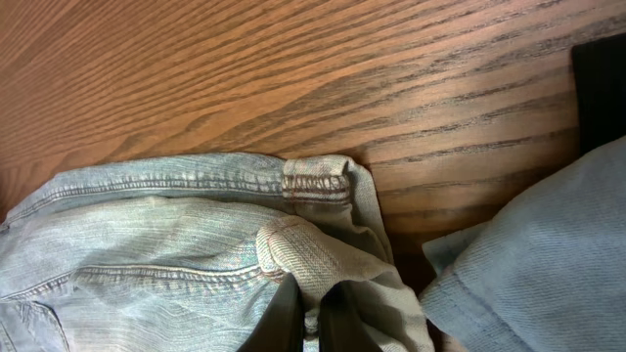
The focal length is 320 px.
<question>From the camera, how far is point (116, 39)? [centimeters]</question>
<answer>20.5</answer>
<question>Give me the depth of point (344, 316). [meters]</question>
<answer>0.066</answer>
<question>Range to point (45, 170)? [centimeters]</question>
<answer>31.2</answer>
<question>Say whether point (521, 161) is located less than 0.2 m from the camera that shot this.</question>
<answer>Yes</answer>
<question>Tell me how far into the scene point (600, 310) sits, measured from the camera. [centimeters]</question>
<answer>9.0</answer>
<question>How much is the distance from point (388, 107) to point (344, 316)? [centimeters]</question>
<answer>8.3</answer>
